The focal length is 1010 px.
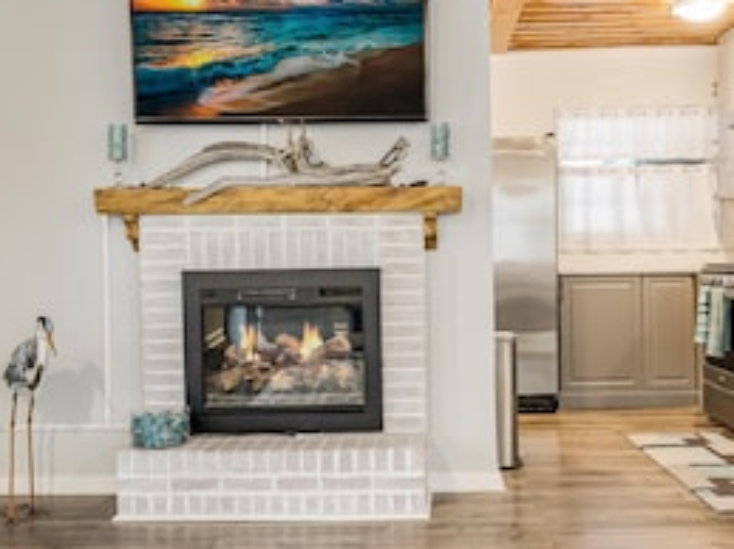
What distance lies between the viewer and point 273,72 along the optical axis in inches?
179

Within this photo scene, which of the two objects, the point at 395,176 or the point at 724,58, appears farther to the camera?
the point at 724,58

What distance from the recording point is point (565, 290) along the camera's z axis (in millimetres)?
7168

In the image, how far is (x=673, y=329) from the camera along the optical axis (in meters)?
7.11

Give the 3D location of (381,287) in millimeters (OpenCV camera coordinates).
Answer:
(67, 58, 4514)

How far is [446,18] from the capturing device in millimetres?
4592

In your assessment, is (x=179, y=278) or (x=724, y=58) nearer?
(x=179, y=278)

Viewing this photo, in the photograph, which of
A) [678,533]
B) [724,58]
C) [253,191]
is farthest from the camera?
[724,58]

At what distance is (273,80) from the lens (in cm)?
455

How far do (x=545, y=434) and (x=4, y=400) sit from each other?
309 centimetres

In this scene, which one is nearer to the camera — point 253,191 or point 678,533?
point 678,533

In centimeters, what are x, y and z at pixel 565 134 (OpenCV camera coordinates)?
(148, -104, 748)

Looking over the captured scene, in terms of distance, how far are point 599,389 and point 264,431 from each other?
131 inches

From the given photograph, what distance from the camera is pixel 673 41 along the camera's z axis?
7340 millimetres

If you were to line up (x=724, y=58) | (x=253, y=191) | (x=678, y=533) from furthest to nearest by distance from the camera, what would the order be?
(x=724, y=58) > (x=253, y=191) > (x=678, y=533)

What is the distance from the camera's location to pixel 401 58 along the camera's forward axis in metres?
4.51

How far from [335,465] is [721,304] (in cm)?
284

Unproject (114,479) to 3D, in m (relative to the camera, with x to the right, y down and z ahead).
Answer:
(-1.14, 0.94, 4.66)

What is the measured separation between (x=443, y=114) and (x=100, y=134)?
1.56 m

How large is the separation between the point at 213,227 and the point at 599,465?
2242 millimetres

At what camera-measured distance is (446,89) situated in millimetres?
4598

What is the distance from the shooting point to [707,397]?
21.2 ft

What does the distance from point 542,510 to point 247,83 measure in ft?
7.40
